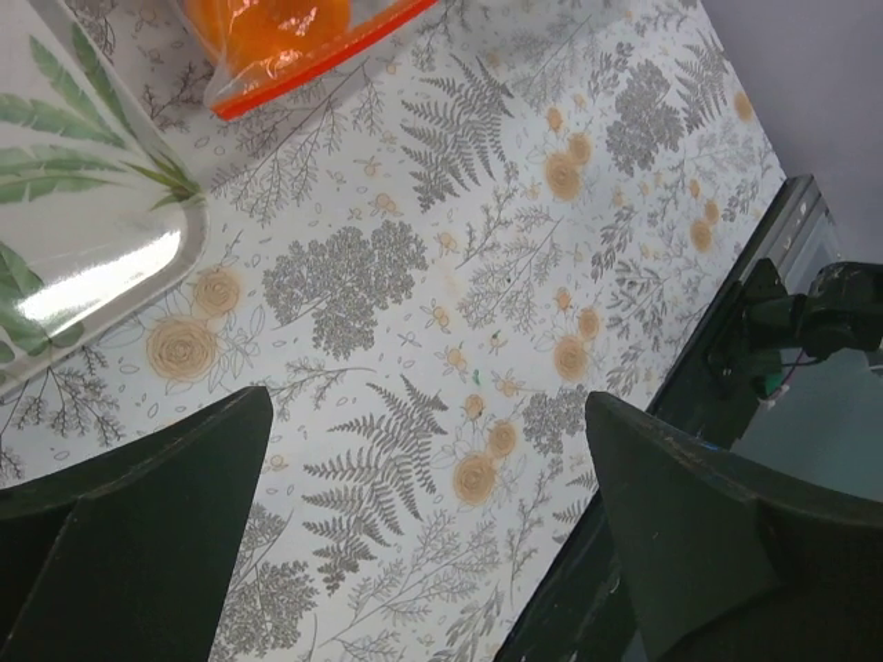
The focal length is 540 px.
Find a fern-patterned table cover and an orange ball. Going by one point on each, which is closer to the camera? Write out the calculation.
Fern-patterned table cover: pixel (486, 226), depth ≈ 45.7 cm
Orange ball: pixel (258, 35), depth ≈ 27.8 cm
Depths: 27.8 < 45.7
Answer: orange ball
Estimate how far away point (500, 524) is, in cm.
43.9
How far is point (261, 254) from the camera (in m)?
0.358
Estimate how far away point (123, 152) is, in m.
0.316
